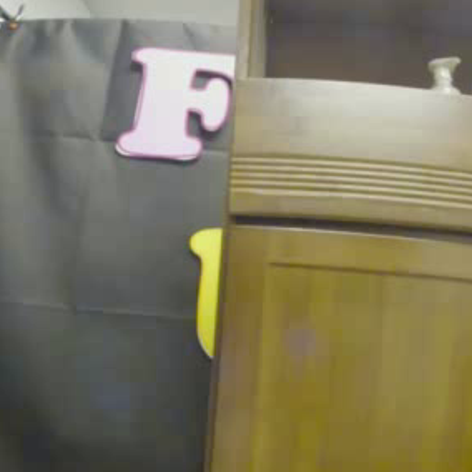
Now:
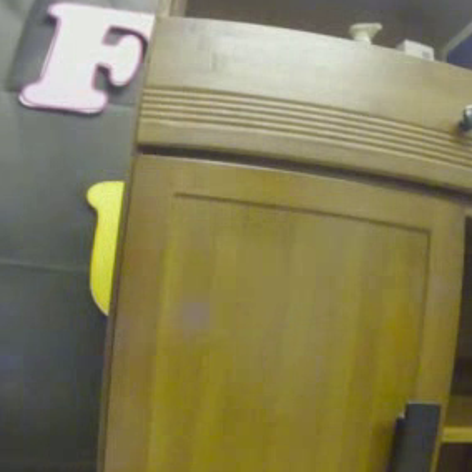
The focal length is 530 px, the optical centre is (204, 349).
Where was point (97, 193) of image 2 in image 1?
[199, 241]
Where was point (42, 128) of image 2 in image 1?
[140, 178]
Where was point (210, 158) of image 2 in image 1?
[301, 224]
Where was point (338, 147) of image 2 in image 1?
[423, 205]
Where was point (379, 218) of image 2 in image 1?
[466, 275]
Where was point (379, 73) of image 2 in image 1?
[459, 123]
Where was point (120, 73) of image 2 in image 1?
[211, 119]
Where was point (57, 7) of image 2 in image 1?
[141, 52]
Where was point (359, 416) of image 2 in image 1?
[451, 468]
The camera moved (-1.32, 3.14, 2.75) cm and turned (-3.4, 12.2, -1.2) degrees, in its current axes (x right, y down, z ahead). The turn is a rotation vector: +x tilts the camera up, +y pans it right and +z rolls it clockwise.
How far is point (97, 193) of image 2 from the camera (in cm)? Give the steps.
Same point in image 1: (199, 241)
Lens distortion: too large to triangulate
Estimated depth ≈ 96.2 cm
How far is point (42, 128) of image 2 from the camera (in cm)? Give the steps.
Same point in image 1: (140, 178)
Lens distortion: too large to triangulate
Estimated depth ≈ 93.5 cm
